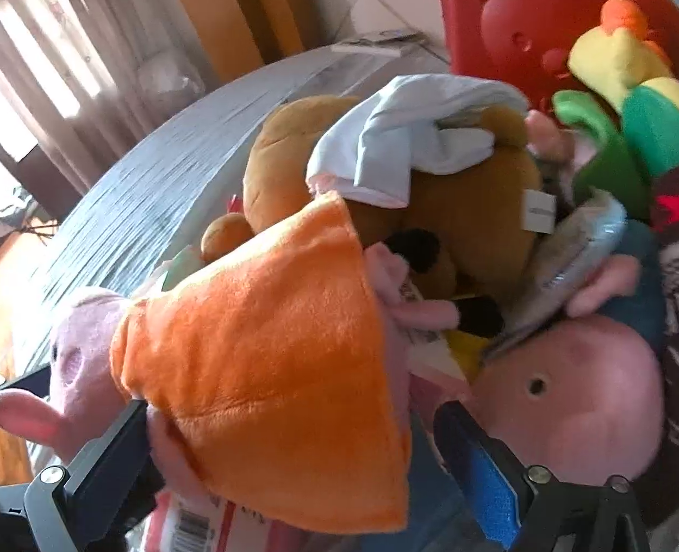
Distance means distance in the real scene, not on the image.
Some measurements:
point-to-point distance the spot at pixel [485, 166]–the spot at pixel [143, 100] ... 148.3 cm
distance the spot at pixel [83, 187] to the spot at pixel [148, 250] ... 134.3 cm
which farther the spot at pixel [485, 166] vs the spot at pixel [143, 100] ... the spot at pixel [143, 100]
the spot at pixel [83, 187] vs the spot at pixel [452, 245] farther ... the spot at pixel [83, 187]
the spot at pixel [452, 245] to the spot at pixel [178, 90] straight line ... 129.0 cm
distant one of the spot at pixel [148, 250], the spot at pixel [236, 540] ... the spot at pixel [148, 250]
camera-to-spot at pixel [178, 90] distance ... 102.8 cm
